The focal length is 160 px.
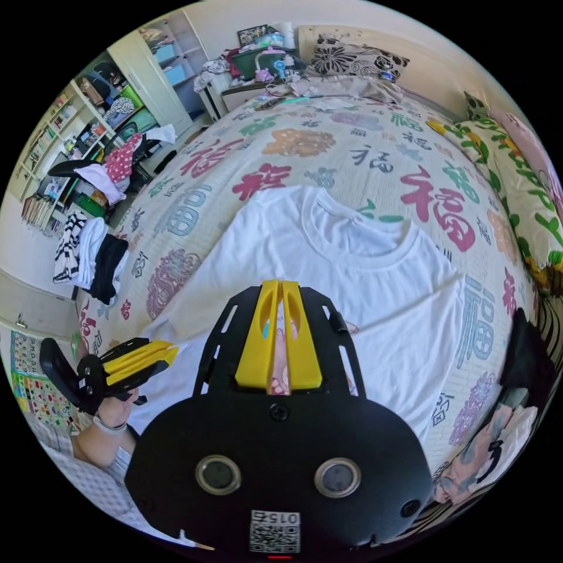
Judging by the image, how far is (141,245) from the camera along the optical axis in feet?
1.12

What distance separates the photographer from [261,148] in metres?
0.36

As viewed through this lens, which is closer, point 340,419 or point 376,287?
point 340,419

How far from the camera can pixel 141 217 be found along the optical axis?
0.38 metres

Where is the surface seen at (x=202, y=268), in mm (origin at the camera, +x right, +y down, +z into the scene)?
(-151, -33, 284)

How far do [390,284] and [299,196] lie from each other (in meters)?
0.22

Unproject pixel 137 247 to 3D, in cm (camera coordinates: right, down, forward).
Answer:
(-40.2, -10.5, 34.3)

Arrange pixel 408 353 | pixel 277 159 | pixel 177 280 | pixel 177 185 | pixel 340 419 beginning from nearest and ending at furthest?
pixel 340 419
pixel 408 353
pixel 177 280
pixel 277 159
pixel 177 185

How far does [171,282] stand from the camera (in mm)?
290

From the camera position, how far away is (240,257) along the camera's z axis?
276 mm

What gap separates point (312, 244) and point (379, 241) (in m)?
0.11

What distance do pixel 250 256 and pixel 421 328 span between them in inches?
11.76

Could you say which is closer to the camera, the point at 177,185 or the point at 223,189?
the point at 223,189

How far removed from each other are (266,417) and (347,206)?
1.029 ft

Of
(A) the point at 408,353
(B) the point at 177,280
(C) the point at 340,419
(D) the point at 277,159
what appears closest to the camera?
(C) the point at 340,419

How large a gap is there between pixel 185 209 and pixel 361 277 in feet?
1.30

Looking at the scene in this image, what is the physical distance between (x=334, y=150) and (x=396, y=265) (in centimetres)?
32.6

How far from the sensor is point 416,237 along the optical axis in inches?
8.43

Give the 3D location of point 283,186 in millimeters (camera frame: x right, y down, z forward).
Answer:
(1, -206, 306)

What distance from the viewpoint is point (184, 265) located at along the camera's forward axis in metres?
0.29

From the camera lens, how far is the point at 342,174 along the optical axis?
11.38 inches

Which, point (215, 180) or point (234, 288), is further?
point (215, 180)

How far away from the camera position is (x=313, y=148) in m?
0.33
